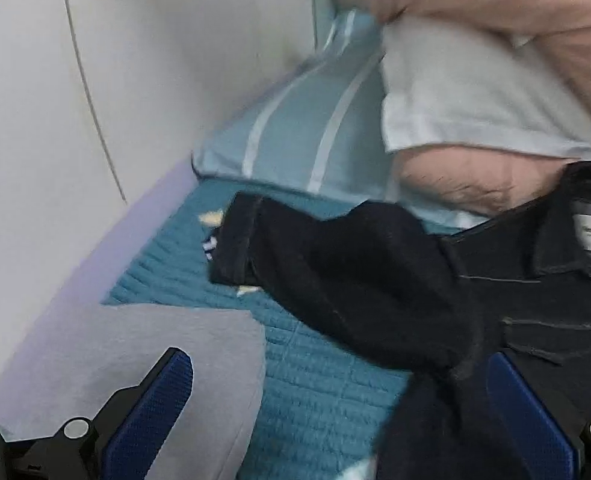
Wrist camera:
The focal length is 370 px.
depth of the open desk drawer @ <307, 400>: Open desk drawer not found
